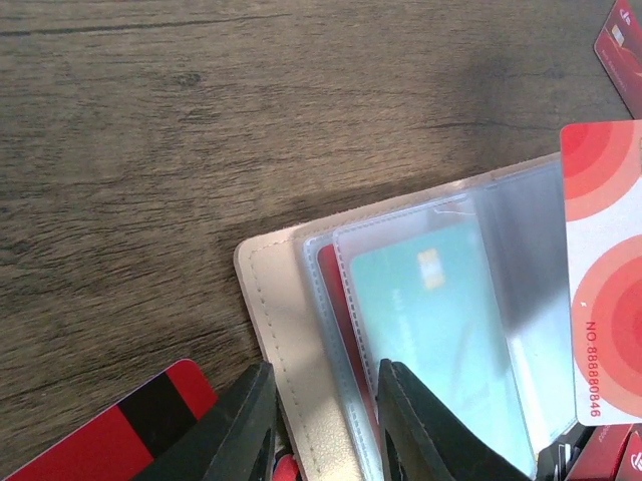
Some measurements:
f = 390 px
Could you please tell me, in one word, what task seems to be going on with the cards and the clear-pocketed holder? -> Sorting
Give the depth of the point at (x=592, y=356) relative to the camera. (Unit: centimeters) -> Roughly 10.9 centimetres from the viewpoint.
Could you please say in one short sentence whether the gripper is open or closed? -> The gripper is open.
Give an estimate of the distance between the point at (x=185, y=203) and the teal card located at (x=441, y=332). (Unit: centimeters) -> approx 8.0 centimetres
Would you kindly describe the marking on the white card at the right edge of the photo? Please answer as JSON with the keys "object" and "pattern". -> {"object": "white card", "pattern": "red concentric circles"}
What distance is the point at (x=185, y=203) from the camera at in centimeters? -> 9.4 centimetres or so.
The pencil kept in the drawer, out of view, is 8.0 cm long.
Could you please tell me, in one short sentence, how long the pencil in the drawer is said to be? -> The pencil is 8.0 cm long.
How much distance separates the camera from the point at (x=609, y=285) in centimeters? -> It's about 10.8 centimetres away.
